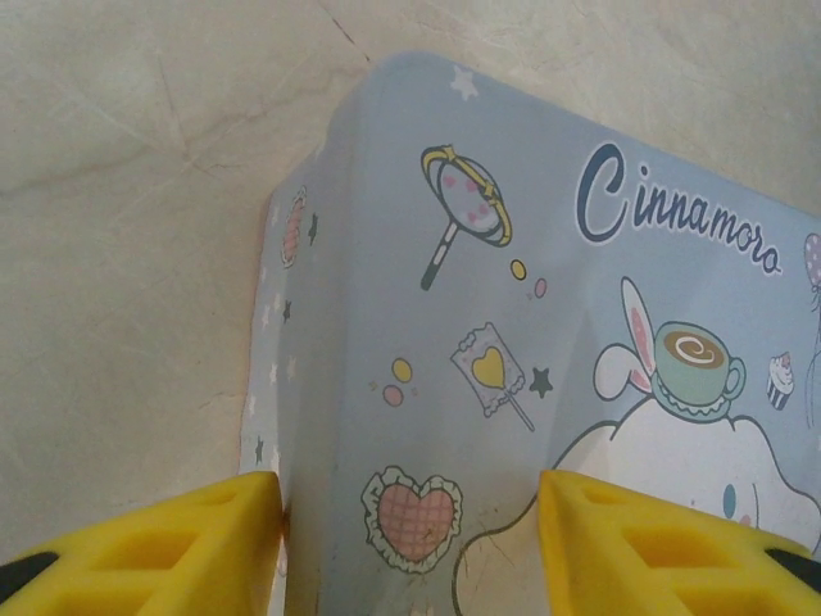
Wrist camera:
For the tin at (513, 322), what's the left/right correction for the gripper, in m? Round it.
0.02 meters to the right, more or less.
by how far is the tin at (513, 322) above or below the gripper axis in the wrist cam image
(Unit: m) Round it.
Around 0.03 meters up, I think.
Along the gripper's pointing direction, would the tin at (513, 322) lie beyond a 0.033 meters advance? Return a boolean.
False
